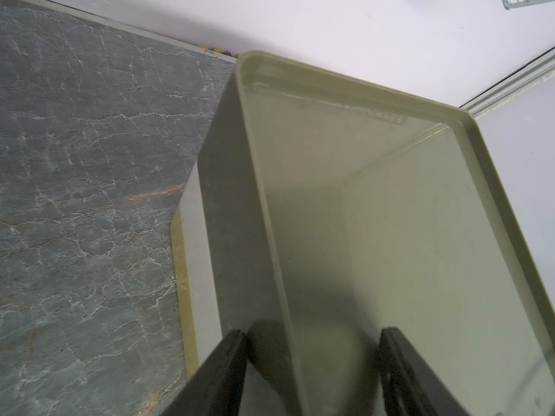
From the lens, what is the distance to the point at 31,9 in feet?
0.89

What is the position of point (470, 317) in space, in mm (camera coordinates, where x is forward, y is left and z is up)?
(127, -104, -55)

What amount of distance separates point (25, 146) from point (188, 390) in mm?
268

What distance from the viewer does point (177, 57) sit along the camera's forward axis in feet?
1.07

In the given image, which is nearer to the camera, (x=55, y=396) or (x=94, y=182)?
(x=55, y=396)

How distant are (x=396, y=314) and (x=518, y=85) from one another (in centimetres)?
74.2

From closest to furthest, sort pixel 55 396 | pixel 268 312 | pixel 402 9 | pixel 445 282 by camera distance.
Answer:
pixel 268 312, pixel 445 282, pixel 55 396, pixel 402 9

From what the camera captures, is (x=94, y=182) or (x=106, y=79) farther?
(x=106, y=79)

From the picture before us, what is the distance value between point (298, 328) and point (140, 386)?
202mm

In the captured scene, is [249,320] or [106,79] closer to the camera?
[249,320]

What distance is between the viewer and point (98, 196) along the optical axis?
25.1 centimetres

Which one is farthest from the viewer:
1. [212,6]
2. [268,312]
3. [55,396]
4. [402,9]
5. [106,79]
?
[402,9]

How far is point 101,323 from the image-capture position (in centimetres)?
22.8

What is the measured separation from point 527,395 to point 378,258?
126 millimetres

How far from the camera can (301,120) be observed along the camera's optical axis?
0.376 ft

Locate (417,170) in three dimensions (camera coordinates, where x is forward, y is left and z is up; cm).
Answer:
(14.3, -8.5, 2.1)

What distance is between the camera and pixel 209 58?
348mm

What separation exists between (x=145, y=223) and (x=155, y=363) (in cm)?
11.7

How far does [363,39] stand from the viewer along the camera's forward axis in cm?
39.8

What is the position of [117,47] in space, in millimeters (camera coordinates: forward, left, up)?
(298, 175, 168)

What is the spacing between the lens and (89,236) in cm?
24.1

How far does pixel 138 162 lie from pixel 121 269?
9.9 centimetres

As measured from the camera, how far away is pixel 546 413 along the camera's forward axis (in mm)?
136
